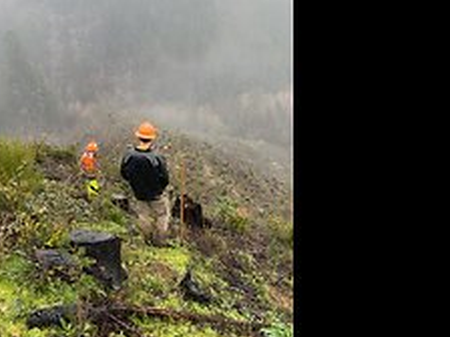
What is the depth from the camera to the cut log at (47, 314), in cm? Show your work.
Edge pixels: (25, 319), (75, 314)
Physical span across the view ≈ 36.7 cm
Span in the image = √((75 − 25)² + (319 − 314)²) = 50 px
Focal length ≈ 570 px
Distance = focal length × physical span ÷ span in the image = 570 × 36.7 ÷ 50 = 418.4 cm
